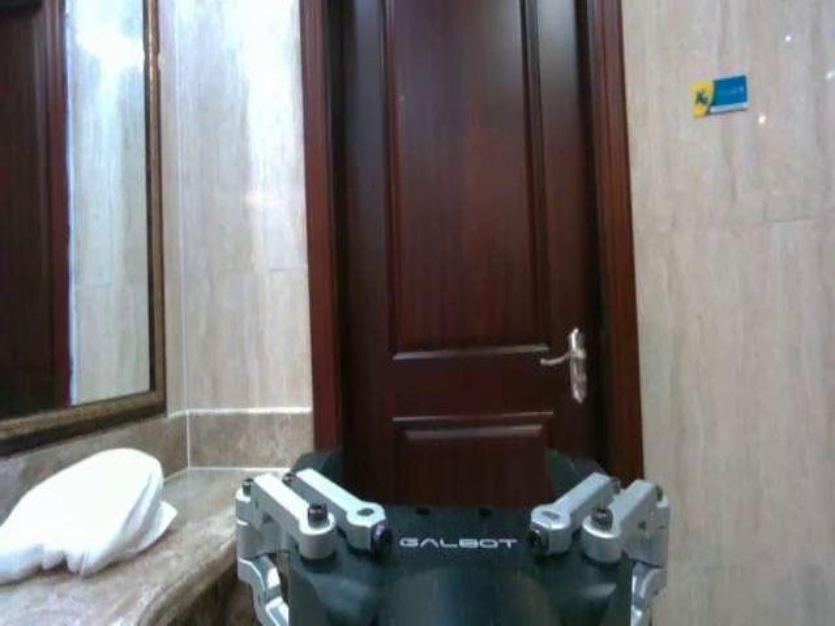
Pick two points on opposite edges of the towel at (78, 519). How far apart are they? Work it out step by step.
Physical size ≈ 16.5 cm
Edge pixels: (58, 474), (100, 569)
Size in pixels = √((100 - 58)² + (569 - 474)²) = 104 px
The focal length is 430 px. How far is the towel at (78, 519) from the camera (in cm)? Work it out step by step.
Distance = focal length · physical size / size in pixels = 430 · 16.5 / 104 = 68.2 cm
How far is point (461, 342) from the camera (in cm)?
115.5
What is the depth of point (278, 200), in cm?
114.8
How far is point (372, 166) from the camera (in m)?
1.192
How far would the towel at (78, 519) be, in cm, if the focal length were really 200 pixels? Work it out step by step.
Distance = focal length · physical size / size in pixels = 200 · 16.5 / 104 = 31.7 cm
